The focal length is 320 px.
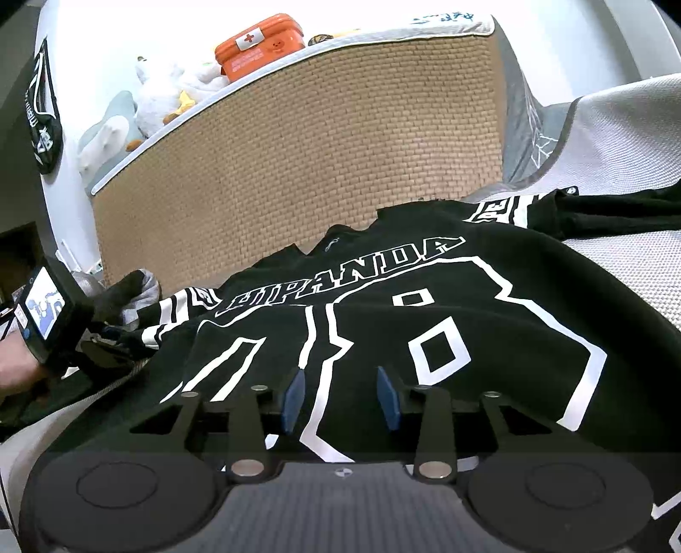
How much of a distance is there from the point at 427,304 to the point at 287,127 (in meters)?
0.496

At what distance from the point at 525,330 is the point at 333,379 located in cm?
10.7

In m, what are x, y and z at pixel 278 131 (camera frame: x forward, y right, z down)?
(0.540, -0.117, -0.326)

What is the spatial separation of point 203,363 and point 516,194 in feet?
1.540

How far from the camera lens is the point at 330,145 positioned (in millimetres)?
528

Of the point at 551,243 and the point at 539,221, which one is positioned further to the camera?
the point at 539,221

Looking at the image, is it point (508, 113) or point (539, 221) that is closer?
point (539, 221)

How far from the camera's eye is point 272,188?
56.7 centimetres

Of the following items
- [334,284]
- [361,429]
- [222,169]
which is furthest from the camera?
[222,169]

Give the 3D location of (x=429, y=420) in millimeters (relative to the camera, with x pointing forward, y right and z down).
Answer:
(77, 24, 31)

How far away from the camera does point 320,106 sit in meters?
0.512

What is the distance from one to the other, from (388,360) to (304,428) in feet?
0.193

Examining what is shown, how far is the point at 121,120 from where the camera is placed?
0.641 metres

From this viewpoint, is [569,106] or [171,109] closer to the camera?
[569,106]

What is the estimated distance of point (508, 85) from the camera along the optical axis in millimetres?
435

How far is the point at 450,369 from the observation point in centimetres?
13.9

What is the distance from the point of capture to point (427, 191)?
0.502 metres

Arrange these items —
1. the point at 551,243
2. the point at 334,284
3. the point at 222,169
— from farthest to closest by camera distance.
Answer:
the point at 222,169, the point at 334,284, the point at 551,243

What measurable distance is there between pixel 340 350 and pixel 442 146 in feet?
1.480

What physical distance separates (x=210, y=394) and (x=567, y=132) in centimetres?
61.6

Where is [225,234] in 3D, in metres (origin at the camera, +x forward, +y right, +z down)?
(0.610, -0.232, -0.137)

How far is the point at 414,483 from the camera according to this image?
0.052 m

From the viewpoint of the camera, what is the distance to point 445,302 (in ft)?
0.684
